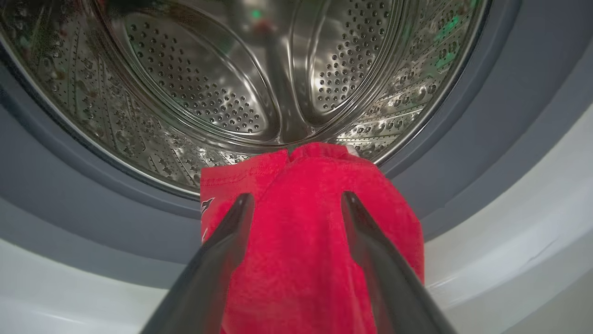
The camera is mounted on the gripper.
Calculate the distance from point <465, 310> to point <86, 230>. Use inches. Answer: Best guess: 11.2 inches.
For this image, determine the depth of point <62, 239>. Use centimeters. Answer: Depth: 13.2 centimeters.
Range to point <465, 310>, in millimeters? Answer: Looks like 170 millimeters.
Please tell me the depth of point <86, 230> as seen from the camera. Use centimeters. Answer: 14.8 centimeters from the camera.
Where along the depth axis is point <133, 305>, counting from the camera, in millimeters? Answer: 142 millimeters or so.
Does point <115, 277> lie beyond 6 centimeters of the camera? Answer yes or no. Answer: Yes.
